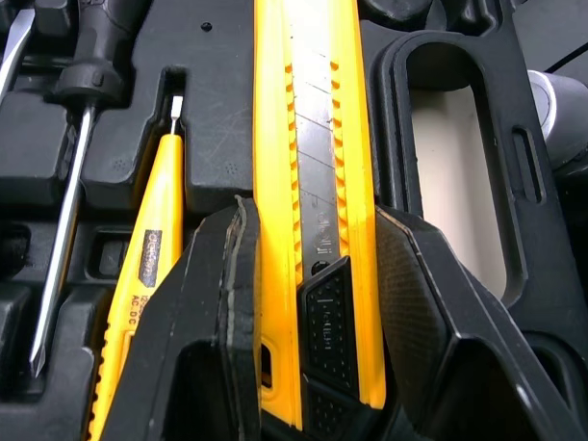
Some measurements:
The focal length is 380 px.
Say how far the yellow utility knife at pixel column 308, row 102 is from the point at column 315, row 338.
~6.1 cm.
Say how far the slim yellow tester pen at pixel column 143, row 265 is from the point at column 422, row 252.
~7.1 cm.
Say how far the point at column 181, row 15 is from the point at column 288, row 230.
~8.5 cm.
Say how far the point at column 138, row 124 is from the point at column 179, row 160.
~1.6 cm.
